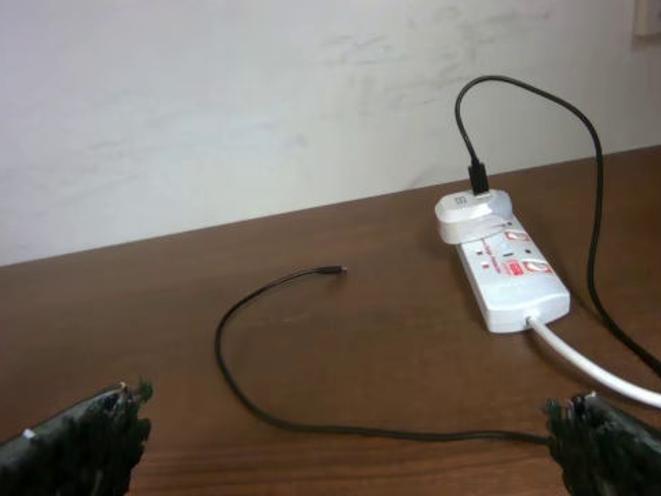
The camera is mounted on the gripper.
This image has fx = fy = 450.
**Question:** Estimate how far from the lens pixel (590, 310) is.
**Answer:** 13.5 in.

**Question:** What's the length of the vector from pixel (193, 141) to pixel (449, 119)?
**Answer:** 13.5 in.

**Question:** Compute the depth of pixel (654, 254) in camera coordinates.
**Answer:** 15.0 in.

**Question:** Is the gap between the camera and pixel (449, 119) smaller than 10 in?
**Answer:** No.

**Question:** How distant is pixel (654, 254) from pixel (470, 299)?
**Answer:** 6.7 in.

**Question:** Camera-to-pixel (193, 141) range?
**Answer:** 24.1 in.

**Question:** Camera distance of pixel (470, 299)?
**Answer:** 15.3 in.

